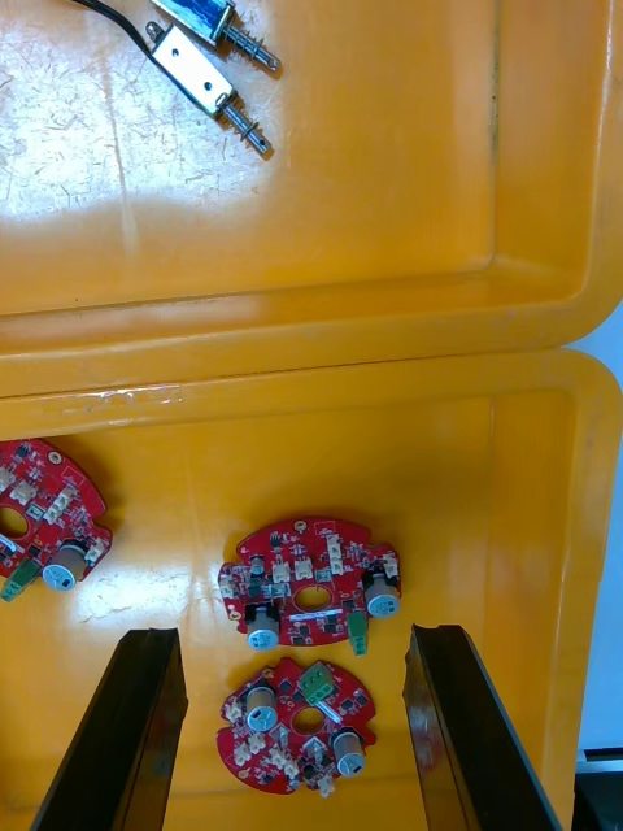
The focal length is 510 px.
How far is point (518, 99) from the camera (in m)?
0.19
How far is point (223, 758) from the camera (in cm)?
29.6
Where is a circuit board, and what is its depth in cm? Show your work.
Location: (275, 566)
Opposite edges: (219, 581), (399, 581)
Span in the image = 399 - 219 = 180 px
Actual span ≈ 8.9 cm
Depth = focal length * actual span / span in the image = 510 * 8.9 / 180 = 25.2 cm
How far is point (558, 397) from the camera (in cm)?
18.3
